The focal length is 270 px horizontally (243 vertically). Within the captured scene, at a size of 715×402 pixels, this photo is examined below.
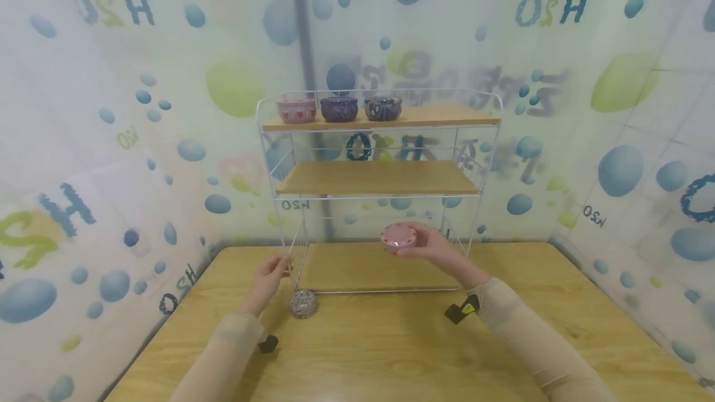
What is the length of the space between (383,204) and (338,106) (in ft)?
1.345

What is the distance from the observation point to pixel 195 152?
65.6cm

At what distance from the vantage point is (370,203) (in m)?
0.778

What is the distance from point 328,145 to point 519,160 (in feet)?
1.598

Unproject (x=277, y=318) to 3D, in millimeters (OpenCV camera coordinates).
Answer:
(-186, 287, 578)

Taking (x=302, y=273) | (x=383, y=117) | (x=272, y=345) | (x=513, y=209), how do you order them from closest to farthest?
(x=383, y=117), (x=272, y=345), (x=302, y=273), (x=513, y=209)

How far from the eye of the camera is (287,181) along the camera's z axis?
0.536 meters

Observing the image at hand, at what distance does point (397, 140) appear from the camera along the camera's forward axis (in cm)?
66.2

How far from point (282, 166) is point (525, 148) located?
1.990ft

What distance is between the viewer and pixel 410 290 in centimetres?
62.5

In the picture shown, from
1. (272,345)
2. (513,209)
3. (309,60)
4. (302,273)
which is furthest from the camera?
(513,209)

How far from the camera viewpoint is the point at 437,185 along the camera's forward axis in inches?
20.57

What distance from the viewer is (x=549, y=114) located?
0.629m

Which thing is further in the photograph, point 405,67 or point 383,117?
point 405,67

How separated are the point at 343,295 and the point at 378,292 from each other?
8.1 centimetres

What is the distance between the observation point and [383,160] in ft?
2.253

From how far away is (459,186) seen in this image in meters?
0.515

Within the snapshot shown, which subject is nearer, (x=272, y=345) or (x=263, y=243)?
(x=272, y=345)

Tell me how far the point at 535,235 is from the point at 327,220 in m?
0.611

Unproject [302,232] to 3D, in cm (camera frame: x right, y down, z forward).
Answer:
(-17.3, 10.2, 76.2)

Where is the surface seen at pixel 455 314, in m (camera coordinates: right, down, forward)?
(0.152, 0.210, 0.439)

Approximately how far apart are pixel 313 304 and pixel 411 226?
295mm

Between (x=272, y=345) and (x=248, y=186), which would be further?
(x=248, y=186)
